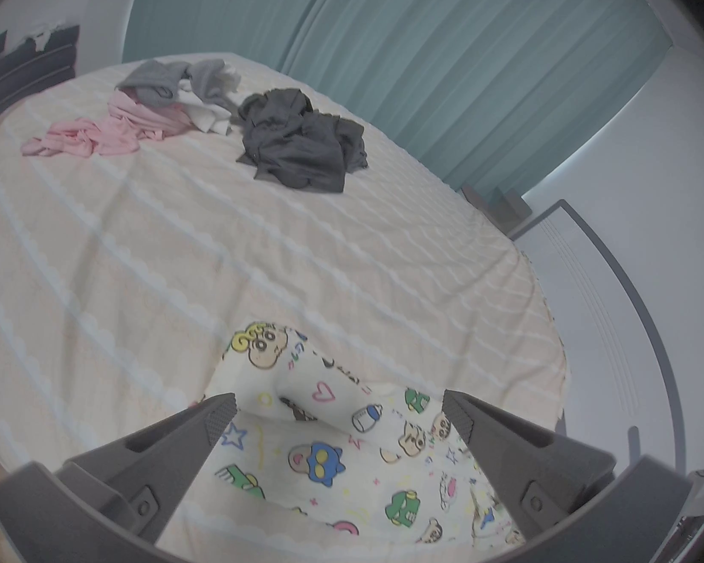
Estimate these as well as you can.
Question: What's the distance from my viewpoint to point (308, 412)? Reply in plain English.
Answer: I'd estimate 18.2 centimeters.

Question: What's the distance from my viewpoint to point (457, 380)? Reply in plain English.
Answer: I'd estimate 33.8 centimeters.

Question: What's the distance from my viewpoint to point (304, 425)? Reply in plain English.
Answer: I'd estimate 18.4 centimeters.

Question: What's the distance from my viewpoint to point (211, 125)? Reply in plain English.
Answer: I'd estimate 33.2 centimeters.

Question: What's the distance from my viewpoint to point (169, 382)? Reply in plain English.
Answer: I'd estimate 14.4 centimeters.

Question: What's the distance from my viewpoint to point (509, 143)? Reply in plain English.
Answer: I'd estimate 110.6 centimeters.

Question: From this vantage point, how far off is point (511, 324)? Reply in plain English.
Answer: Estimated at 52.2 centimeters.

